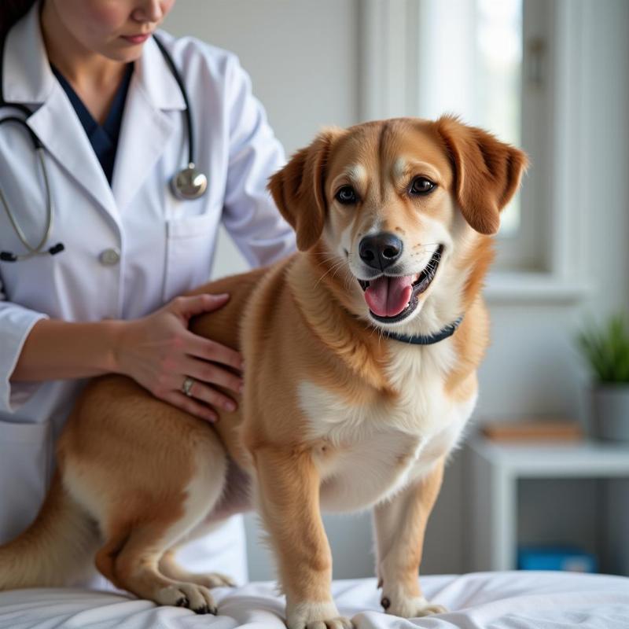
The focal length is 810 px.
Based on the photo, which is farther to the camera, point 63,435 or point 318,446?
point 63,435

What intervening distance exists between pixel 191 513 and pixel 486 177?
0.66m

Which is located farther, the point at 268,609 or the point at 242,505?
the point at 242,505

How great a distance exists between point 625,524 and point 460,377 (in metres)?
1.43

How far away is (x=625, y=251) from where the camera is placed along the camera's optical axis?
8.08ft

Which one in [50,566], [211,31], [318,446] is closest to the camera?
[318,446]

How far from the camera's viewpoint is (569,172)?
7.86 feet

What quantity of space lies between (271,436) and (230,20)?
157 centimetres

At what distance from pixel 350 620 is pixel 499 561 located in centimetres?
119

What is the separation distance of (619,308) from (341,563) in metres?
1.15

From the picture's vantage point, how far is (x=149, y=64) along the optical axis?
4.59 ft

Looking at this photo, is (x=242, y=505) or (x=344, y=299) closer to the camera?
(x=344, y=299)

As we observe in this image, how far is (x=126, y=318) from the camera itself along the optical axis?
4.61ft

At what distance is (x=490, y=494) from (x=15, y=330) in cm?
135

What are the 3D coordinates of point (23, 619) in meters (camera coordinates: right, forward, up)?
(-0.37, 1.04, -0.39)

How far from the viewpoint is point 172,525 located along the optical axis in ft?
4.00

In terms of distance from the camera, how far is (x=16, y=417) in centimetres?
136

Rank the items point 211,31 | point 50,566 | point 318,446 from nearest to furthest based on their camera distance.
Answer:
point 318,446 < point 50,566 < point 211,31

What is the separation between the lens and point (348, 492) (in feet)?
3.90

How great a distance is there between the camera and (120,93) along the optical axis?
55.2 inches

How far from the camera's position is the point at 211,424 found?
4.21 feet

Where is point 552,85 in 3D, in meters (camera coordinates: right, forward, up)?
(0.71, 2.42, 0.68)

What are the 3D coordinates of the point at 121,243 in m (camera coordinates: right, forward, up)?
(-0.31, 1.32, 0.12)
